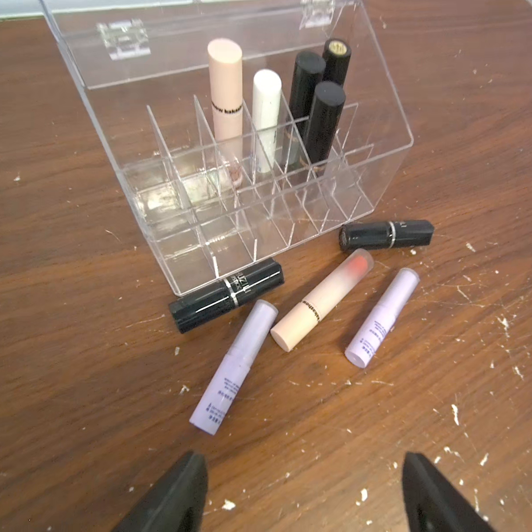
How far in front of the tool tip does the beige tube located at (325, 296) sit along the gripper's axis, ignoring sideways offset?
~12.3 centimetres
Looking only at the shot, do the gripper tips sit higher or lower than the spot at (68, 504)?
Higher
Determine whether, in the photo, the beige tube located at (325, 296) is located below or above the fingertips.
Above
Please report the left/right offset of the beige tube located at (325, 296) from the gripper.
Right: 1.7 centimetres
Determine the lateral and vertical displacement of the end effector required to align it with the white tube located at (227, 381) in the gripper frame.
Left: 4.4 centimetres and down: 3.9 centimetres
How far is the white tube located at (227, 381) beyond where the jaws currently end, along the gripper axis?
~7.4 centimetres
